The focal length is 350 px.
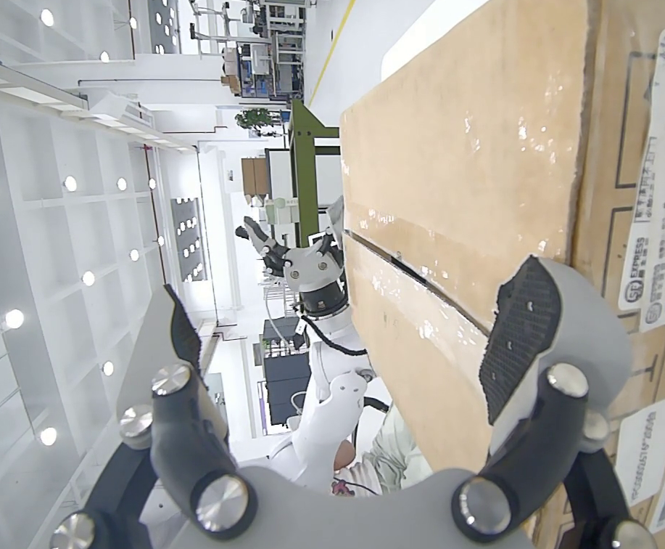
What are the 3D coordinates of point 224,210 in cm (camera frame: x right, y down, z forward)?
(-193.0, -113.1, 633.0)

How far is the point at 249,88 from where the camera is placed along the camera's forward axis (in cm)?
505.3

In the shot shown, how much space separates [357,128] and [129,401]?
0.242 meters

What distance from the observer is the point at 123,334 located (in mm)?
5768

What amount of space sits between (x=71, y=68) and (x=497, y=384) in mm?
6438

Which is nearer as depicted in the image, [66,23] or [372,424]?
[372,424]

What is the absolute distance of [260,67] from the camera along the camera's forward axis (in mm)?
4794

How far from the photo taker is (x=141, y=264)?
20.771 feet

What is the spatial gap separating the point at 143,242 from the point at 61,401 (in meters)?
2.881

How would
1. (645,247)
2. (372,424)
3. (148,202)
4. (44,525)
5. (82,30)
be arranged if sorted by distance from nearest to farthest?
(645,247)
(372,424)
(44,525)
(82,30)
(148,202)

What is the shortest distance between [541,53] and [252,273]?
6.571m

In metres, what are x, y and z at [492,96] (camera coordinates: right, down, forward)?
(0.050, -0.057, 0.103)

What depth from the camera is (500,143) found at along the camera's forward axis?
10.2 centimetres

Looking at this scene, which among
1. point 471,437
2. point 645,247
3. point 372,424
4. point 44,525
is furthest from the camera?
point 44,525

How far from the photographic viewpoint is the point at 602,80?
0.070 meters

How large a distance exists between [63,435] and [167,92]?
482.8cm

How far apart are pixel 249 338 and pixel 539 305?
6.642m

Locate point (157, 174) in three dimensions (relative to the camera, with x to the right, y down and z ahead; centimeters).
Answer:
(-319.6, -181.4, 650.3)

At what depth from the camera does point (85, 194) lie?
5250 mm

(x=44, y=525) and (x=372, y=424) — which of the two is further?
(x=44, y=525)

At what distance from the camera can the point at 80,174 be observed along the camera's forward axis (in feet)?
17.105

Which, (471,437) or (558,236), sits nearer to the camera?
(558,236)

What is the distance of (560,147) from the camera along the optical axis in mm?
82
